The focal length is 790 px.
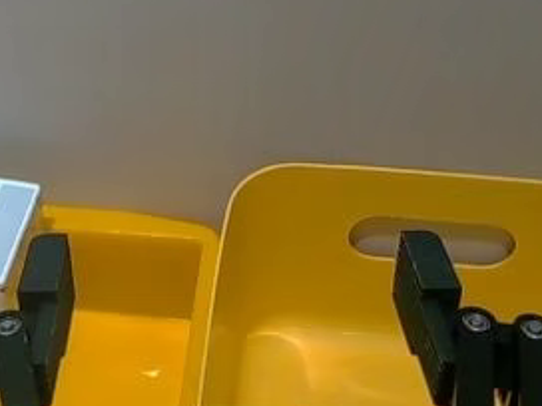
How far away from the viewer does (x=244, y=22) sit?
324mm

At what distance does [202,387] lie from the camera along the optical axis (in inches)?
11.95

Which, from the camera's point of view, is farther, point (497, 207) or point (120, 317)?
point (120, 317)

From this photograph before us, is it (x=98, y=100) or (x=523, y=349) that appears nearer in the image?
(x=523, y=349)

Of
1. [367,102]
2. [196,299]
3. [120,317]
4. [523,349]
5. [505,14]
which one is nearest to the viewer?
[523,349]

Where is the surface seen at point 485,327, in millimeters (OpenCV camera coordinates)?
(40, 23, 156)

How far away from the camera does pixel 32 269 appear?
157 millimetres

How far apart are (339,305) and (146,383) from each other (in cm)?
11.1

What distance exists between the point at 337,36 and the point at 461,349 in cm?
19.9

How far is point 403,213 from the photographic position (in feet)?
1.295

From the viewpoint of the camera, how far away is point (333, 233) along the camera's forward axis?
404mm

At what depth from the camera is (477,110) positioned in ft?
1.155

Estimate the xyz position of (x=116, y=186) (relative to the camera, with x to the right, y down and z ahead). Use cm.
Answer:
(-7.9, -0.9, 39.9)

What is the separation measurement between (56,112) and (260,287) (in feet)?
0.466

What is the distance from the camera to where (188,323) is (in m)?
0.446

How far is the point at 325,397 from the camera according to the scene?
1.404 feet

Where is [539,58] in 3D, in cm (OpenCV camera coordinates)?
(11.0, -6.0, 33.1)

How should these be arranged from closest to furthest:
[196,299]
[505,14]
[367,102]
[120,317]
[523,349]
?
[523,349], [505,14], [367,102], [196,299], [120,317]

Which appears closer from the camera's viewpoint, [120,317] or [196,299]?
[196,299]

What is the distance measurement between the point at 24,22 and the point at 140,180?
10.3cm

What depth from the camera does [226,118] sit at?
36.3 cm

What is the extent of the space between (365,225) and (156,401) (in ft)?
0.459

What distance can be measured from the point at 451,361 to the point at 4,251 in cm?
24.2
